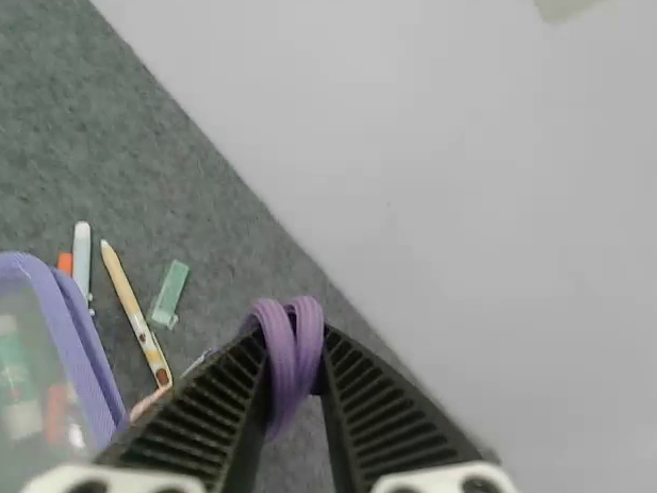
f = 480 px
For this photo, is pixel [625, 477] or pixel [126, 455] closer to the camera? Answer: pixel [126, 455]
How far is pixel [367, 479] located from pixel [419, 136]? Answer: 15.4 inches
What's the distance to pixel [278, 340] from the camera position? Answer: 4.7 inches
Find the distance between pixel [419, 136] and the camera. Answer: 17.3 inches
Estimate how far from the lens pixel [602, 129] is. Answer: 14.5 inches
